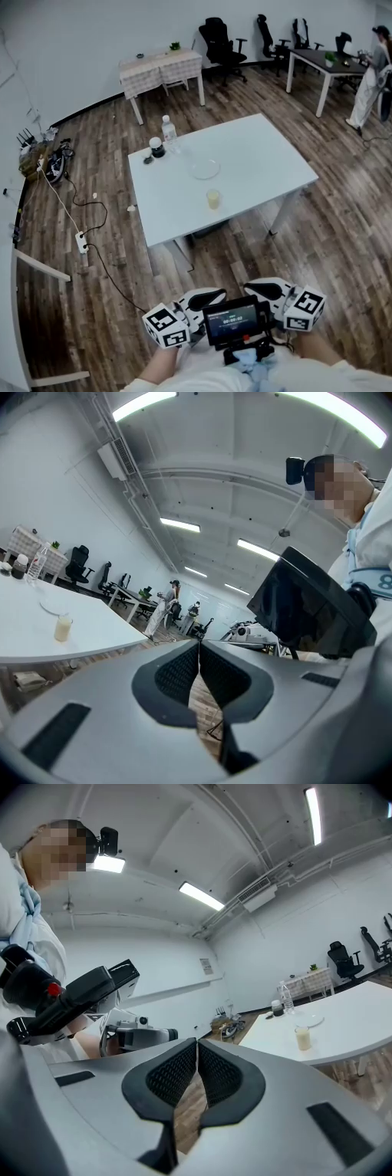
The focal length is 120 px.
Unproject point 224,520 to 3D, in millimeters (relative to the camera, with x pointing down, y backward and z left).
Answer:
(-1841, -2853, -777)

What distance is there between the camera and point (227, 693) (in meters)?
0.063

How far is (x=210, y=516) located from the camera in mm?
2921

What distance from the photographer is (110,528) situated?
2.682 m

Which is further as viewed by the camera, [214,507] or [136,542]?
[136,542]

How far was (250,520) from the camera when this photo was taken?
98.11 inches

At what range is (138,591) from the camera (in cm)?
465.6

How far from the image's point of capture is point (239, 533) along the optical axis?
9.960 ft

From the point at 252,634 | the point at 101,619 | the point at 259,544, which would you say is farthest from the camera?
the point at 259,544

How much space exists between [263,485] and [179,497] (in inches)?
86.96

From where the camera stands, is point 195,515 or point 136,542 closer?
point 195,515

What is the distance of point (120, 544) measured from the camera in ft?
10.458

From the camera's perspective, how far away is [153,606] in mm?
3021

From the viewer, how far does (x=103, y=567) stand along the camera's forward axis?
9.618ft

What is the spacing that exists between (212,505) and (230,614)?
447.7 cm

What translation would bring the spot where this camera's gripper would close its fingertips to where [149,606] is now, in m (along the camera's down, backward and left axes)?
(0.402, -2.688, 1.178)

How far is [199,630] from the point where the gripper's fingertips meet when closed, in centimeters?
529.6

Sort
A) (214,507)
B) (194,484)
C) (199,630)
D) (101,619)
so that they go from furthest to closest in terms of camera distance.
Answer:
(199,630) → (214,507) → (194,484) → (101,619)

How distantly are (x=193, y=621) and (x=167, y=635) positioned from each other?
60.16 inches

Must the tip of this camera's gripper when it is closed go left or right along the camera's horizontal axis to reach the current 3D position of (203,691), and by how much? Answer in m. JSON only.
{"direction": "right", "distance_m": 0.116}

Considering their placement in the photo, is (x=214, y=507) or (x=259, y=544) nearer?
(x=214, y=507)

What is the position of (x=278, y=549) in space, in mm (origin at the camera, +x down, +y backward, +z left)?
(-1097, -2760, -2323)

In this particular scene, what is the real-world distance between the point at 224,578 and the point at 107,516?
5.377 metres

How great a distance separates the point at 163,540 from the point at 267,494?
12.231ft

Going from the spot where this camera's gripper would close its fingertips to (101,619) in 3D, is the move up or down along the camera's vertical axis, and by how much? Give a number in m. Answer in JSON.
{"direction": "down", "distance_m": 0.138}

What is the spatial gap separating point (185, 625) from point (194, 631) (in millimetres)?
531

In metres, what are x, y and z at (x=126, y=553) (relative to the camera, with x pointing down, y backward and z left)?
(-1.167, -3.498, 2.364)
